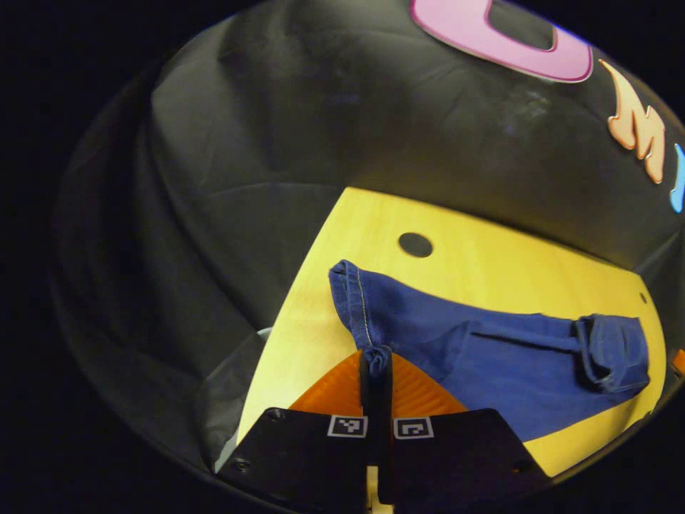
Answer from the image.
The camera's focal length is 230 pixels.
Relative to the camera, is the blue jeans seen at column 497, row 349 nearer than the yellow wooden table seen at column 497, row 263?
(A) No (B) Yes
(B) Yes
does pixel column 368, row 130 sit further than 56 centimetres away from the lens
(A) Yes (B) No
(B) No
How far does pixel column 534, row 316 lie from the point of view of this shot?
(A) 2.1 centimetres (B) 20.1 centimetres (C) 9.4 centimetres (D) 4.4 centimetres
(B) 20.1 centimetres
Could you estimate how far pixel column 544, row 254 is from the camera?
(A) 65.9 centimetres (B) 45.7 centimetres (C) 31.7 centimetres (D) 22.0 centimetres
(C) 31.7 centimetres
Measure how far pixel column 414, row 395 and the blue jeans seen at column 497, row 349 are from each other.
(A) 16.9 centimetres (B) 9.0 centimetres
(A) 16.9 centimetres
